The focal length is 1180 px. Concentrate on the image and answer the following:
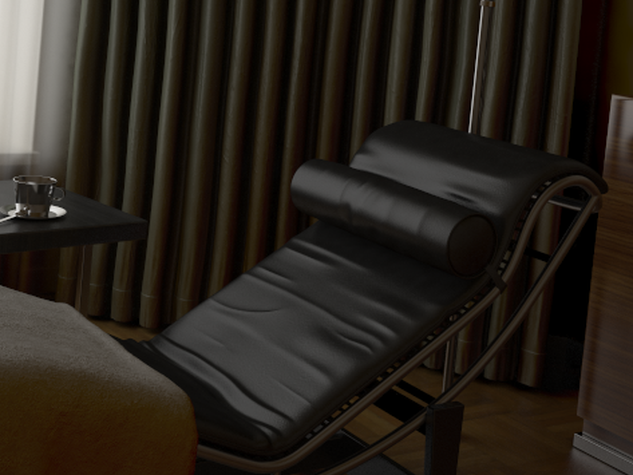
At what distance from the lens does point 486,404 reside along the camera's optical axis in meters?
3.33

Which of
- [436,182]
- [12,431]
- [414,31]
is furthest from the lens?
[414,31]

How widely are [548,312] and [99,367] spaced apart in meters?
1.75

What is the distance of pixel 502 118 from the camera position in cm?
336

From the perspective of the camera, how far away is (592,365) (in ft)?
9.87

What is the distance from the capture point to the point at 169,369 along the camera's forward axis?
237cm

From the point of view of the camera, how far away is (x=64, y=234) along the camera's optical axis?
2632 millimetres

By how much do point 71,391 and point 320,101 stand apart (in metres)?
1.82

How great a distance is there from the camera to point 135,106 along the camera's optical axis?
354 cm

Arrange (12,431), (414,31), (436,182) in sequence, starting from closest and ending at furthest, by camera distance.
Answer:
(12,431) → (436,182) → (414,31)

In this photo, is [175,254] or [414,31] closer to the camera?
[414,31]

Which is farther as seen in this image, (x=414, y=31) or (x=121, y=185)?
(x=121, y=185)

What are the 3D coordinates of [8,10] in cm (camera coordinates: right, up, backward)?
(-93, 68, -350)

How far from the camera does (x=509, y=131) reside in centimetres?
341

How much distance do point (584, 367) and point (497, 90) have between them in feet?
2.64

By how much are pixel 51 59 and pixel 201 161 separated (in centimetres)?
58

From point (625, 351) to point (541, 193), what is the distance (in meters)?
0.72

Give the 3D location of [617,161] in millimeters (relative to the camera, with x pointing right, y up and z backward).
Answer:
(734, 185, -2884)

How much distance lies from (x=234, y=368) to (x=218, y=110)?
53.1 inches

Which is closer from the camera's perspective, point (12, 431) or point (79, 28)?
point (12, 431)

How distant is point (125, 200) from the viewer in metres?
3.61

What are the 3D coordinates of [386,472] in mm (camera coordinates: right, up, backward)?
(140, -464, -2471)

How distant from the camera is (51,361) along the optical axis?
1.88 metres
